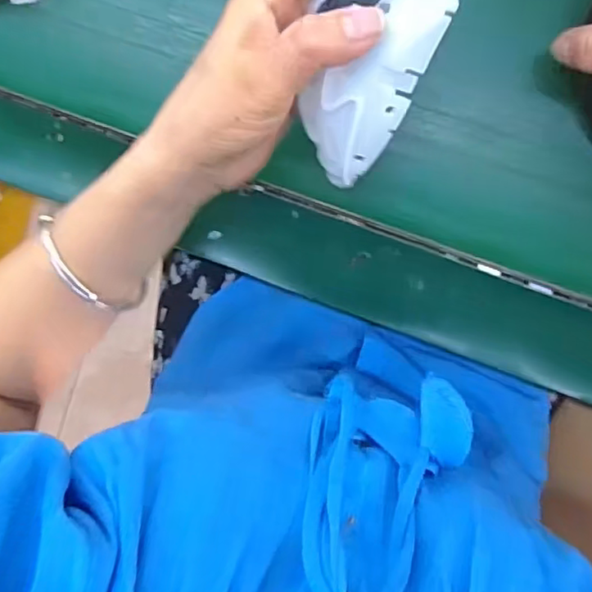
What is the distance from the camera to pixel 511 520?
28.8 cm

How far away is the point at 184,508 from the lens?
24.2cm

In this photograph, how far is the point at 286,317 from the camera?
0.489 m

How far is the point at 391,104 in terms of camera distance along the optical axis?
234 millimetres

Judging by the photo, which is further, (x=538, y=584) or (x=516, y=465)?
(x=516, y=465)

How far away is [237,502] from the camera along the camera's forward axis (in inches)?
9.83

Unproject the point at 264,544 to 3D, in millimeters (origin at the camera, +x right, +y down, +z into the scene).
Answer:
(-12, 88, 237)

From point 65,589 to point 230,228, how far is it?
8.13 inches

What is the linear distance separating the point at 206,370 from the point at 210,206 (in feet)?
0.627

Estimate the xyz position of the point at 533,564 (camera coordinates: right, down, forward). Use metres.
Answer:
(0.095, 0.104, 0.263)

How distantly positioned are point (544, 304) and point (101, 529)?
0.257 m

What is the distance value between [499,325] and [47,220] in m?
0.254

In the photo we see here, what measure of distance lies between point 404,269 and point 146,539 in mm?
196

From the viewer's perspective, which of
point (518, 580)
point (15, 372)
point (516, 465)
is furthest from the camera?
point (516, 465)

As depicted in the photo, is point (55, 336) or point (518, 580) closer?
point (518, 580)

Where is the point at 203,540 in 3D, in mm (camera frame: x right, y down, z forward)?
(-34, 86, 233)

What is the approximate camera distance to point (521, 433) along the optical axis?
19.34 inches

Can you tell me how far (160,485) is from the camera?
247mm

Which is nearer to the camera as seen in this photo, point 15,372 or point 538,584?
point 538,584

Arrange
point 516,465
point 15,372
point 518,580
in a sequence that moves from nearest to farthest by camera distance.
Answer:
point 518,580 < point 15,372 < point 516,465

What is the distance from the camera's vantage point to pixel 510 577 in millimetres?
252

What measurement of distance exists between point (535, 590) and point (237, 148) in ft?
0.684

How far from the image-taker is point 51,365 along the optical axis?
35.1 centimetres
